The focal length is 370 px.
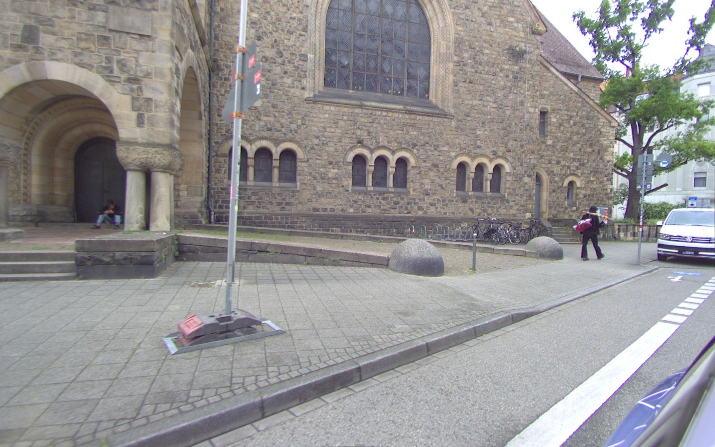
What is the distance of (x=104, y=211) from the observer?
1205cm

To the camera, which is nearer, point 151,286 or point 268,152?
point 151,286

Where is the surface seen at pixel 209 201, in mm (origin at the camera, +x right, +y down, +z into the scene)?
(-5713, -686, 14793)

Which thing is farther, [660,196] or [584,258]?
[660,196]

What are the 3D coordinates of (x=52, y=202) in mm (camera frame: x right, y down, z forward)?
(-10065, -548, 12380)

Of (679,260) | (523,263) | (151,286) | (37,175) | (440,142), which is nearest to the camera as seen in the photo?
(151,286)

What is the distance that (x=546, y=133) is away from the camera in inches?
820

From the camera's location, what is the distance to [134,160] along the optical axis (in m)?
7.84

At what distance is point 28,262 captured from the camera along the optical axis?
6312mm

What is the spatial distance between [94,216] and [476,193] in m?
16.3

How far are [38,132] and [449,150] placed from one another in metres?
15.9

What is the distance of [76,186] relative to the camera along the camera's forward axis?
1305cm

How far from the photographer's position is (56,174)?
12407 mm

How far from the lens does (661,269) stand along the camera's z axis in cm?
1133

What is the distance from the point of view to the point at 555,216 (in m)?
20.8

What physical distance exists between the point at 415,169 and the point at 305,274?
1119 centimetres

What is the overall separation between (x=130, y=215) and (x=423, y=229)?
12.5 meters

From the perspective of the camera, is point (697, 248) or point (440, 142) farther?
point (440, 142)

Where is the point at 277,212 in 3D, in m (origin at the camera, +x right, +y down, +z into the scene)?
(-3.15, -0.27, 15.60)

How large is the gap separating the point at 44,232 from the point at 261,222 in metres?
7.06

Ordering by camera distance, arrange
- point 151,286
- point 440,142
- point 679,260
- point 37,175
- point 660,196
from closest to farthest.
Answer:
point 151,286 < point 37,175 < point 679,260 < point 440,142 < point 660,196

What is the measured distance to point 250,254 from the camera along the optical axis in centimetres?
853

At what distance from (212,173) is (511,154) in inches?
564
